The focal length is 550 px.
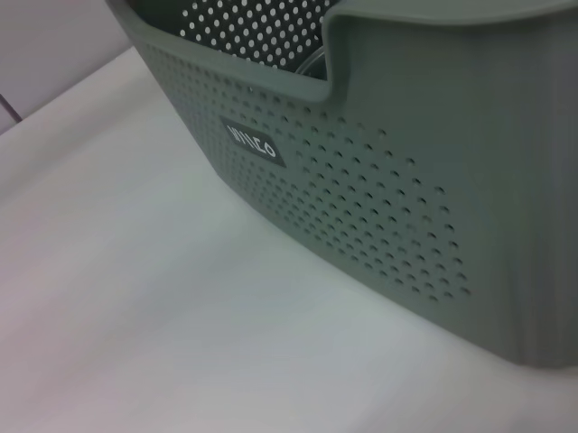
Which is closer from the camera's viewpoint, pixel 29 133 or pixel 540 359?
pixel 540 359

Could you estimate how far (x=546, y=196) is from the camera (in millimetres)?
161

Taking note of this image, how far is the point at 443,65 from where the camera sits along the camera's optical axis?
0.145 metres

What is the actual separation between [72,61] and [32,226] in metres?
0.313

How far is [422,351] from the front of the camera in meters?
0.282

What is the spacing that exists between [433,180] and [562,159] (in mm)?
49

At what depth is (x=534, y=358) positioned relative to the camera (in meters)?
0.238

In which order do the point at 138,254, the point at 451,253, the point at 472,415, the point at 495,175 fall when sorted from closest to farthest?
1. the point at 495,175
2. the point at 451,253
3. the point at 472,415
4. the point at 138,254

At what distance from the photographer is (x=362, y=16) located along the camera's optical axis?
146mm

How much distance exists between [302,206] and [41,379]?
0.223 meters

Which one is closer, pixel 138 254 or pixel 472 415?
pixel 472 415

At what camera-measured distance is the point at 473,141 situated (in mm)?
160

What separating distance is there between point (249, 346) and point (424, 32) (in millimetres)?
231

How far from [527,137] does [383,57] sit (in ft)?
0.152

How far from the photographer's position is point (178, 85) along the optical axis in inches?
12.99

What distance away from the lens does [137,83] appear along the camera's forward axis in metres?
0.653

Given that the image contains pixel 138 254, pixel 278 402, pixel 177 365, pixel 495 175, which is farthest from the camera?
pixel 138 254

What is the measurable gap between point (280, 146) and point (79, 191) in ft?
1.089

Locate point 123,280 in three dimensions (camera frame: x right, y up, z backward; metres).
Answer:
(-0.128, -0.046, -0.411)

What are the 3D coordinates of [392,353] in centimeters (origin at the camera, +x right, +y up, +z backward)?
(5.1, -7.0, -28.7)

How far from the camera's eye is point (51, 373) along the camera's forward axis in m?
0.372

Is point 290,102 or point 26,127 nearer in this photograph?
point 290,102

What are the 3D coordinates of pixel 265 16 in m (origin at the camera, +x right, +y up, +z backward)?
(-0.024, 0.167, -0.453)
